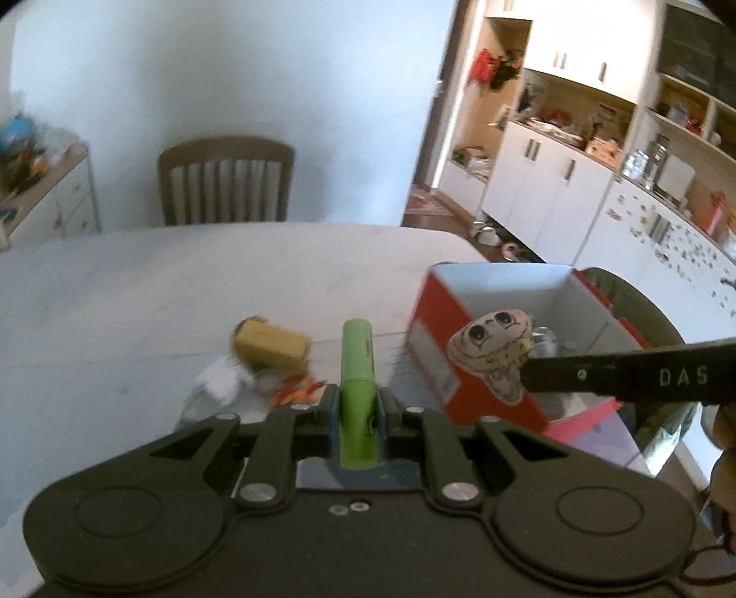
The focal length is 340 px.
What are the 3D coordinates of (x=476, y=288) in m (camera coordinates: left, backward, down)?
(-0.128, -0.395, -0.031)

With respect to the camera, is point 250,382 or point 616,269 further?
point 616,269

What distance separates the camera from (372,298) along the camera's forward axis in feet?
1.569

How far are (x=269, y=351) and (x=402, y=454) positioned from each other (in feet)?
0.785

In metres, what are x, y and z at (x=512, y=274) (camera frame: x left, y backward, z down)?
(-0.179, -0.404, -0.051)

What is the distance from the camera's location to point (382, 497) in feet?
0.197

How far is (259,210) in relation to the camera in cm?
105.1

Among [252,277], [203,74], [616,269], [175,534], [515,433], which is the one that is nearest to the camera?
[175,534]

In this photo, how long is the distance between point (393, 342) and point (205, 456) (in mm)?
355

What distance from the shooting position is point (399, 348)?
41.2cm

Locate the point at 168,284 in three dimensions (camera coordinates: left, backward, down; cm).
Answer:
(25.9, -38.6, -3.9)

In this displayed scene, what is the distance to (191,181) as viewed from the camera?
88.5 centimetres

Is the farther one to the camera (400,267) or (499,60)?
(499,60)

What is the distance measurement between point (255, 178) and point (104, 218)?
0.523m

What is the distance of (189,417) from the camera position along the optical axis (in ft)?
0.871

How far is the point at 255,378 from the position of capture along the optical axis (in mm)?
319

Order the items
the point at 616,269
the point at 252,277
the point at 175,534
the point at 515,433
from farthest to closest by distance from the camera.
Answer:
the point at 616,269, the point at 252,277, the point at 515,433, the point at 175,534

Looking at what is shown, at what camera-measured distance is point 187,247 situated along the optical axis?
0.456 metres

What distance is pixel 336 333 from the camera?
420 millimetres

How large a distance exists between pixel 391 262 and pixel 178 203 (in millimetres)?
767

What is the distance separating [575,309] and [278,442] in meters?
0.500

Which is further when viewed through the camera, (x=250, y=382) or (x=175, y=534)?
(x=250, y=382)

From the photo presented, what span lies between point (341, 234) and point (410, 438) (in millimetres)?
555
